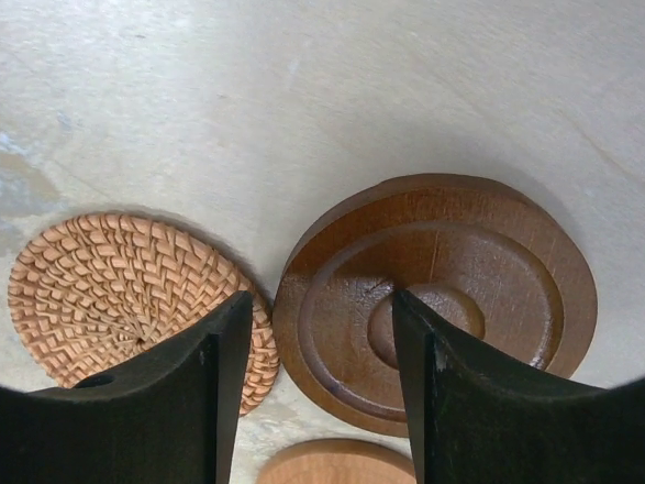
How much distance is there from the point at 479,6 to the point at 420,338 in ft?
0.280

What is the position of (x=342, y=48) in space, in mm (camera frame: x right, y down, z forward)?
(5, -52, 118)

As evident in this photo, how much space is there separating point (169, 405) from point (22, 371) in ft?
0.552

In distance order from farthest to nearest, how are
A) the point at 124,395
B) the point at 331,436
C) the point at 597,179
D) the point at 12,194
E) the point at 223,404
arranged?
the point at 331,436, the point at 12,194, the point at 597,179, the point at 223,404, the point at 124,395

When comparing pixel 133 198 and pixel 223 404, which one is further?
pixel 133 198

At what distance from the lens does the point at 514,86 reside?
11.8 cm

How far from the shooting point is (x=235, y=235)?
14.9 cm

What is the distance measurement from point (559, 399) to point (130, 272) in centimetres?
14.5

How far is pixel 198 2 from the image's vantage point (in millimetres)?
116

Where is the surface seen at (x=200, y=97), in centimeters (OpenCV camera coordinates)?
(-3.6, -4.2, 12.8)

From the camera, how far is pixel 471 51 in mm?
115

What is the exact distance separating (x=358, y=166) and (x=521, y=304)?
0.230ft

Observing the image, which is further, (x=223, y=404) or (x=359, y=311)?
(x=359, y=311)

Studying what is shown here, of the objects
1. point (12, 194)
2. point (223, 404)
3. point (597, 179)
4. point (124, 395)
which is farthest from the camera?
point (12, 194)

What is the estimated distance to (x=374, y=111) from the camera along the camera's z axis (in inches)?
4.93

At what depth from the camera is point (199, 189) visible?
14.2 cm

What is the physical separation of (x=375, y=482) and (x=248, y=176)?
15.5 centimetres

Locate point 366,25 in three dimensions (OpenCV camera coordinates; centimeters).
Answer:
(1.2, -5.7, 11.5)

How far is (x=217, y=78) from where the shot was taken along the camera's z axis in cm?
12.5

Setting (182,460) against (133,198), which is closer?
(182,460)

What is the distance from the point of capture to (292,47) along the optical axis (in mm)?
119

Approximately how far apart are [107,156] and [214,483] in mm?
103

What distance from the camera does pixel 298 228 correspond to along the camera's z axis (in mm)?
145
